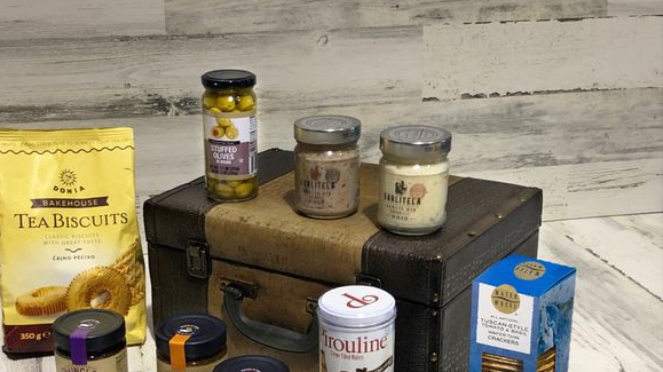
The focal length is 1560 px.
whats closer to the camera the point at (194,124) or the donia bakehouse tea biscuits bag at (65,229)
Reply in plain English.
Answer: Measured from the camera, the closer of the point at (194,124) and the donia bakehouse tea biscuits bag at (65,229) is the donia bakehouse tea biscuits bag at (65,229).
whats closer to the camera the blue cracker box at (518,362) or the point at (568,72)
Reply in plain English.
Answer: Measured from the camera, the closer of the blue cracker box at (518,362) and the point at (568,72) is the blue cracker box at (518,362).
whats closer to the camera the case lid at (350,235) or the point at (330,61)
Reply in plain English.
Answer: Measured from the camera, the closer of the case lid at (350,235) and the point at (330,61) is the case lid at (350,235).
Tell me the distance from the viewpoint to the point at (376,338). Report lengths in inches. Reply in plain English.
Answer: The point at (376,338) lies at roughly 52.4 inches from the camera.
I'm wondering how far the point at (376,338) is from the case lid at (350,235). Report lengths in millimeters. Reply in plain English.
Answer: Between the case lid at (350,235) and the point at (376,338), the distance is 147 millimeters.
